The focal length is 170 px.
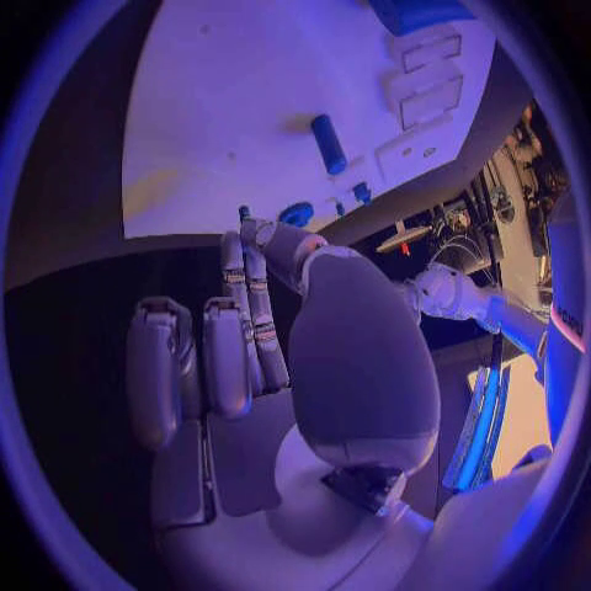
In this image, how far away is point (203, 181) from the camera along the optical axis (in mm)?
129

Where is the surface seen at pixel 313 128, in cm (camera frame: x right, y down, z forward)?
(1.8, -10.4, 10.5)

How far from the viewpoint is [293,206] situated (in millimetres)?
241

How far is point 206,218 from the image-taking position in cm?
19.1

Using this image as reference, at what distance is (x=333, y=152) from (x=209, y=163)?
0.321 feet

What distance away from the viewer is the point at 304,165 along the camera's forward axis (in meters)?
0.159

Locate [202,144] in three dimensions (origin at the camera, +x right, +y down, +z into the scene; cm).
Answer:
(-6.4, -8.8, 9.2)

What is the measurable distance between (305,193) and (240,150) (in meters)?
0.126

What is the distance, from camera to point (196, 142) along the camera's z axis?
3.46 inches

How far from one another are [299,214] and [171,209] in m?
0.180

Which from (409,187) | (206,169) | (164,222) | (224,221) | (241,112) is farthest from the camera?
(409,187)

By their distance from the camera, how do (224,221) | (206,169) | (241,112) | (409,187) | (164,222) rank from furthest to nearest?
(409,187), (224,221), (164,222), (206,169), (241,112)

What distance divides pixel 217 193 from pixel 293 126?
9.6cm

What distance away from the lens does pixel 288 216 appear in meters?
0.248

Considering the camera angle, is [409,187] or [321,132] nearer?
[321,132]

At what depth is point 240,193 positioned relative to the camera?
0.562 feet

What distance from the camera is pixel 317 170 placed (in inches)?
6.81

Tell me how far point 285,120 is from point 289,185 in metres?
0.090

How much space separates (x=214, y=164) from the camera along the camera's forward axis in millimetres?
116

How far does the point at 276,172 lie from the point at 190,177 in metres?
0.087

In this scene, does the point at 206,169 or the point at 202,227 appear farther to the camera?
the point at 202,227

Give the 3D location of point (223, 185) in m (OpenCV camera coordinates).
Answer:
(-0.068, -0.089, 0.146)
